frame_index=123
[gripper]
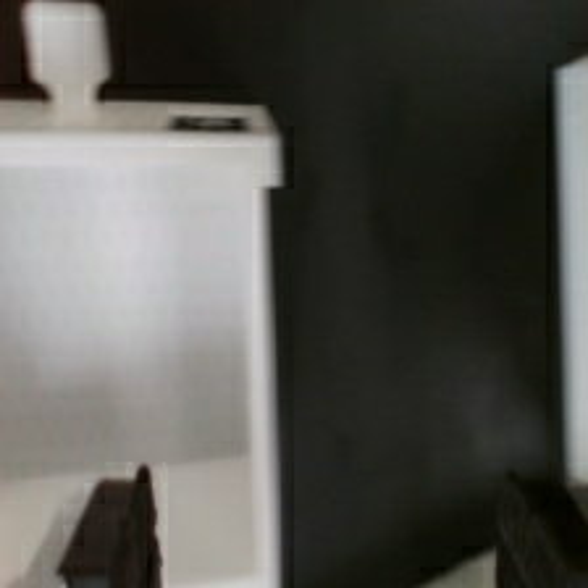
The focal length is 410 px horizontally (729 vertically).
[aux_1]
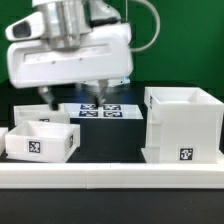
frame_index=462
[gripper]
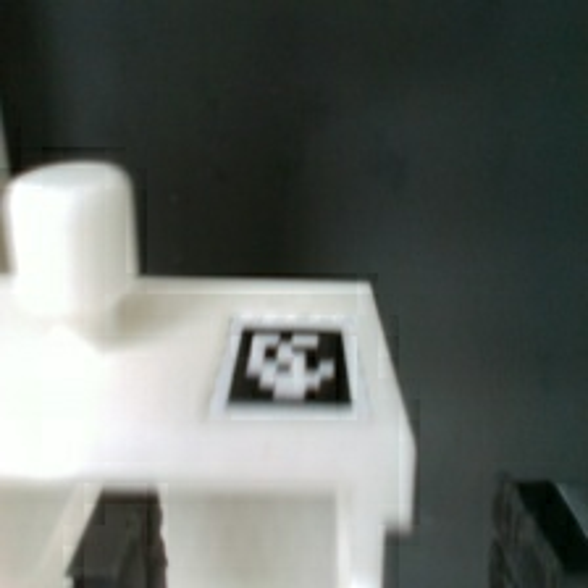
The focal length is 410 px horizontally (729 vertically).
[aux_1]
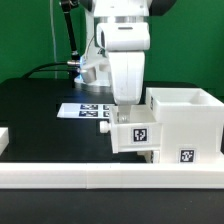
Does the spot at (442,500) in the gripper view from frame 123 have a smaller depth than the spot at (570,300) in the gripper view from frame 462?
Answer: no
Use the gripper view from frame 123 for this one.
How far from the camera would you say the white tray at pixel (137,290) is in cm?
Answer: 15.2cm
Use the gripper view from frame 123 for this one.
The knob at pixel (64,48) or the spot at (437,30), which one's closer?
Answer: the knob at pixel (64,48)
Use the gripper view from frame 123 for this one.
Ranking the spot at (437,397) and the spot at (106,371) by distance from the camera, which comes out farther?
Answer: the spot at (437,397)
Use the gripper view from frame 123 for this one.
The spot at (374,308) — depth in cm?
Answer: 16.9cm
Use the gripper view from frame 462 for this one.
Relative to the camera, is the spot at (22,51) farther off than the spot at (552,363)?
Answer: no
